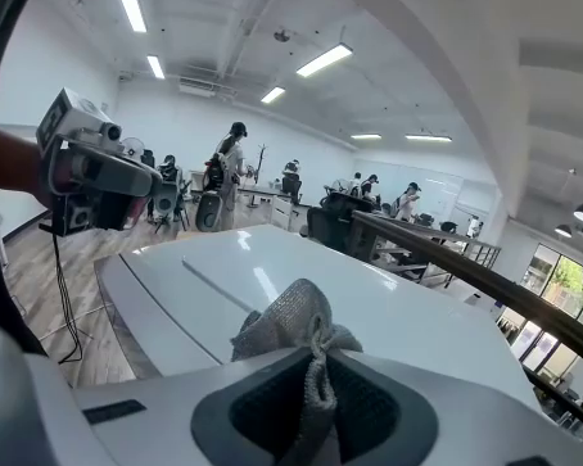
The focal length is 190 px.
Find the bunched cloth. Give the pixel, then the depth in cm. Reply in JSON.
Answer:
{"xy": [290, 316], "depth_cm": 11.4}

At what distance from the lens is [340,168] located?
6279 millimetres

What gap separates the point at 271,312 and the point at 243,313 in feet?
0.200

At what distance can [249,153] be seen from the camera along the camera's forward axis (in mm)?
5406

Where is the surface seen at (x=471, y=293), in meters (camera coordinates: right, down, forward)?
(3.727, 1.203, 2.870)

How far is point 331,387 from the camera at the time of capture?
83 millimetres

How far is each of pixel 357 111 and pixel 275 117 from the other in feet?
7.928

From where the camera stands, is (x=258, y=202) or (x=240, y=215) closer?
(x=240, y=215)

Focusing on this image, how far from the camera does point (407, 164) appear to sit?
16.133 ft

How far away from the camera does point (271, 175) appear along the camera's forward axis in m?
5.750

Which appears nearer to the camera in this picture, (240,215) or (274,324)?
(274,324)

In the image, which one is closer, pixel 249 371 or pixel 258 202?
pixel 249 371

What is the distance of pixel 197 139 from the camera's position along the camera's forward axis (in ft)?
16.083

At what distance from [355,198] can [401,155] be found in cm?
519.6

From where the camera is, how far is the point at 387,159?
541.4 centimetres

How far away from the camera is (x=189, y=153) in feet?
16.223

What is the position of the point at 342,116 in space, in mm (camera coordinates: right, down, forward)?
(1517, -3835, 5748)

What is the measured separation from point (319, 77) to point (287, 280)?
5.359 m
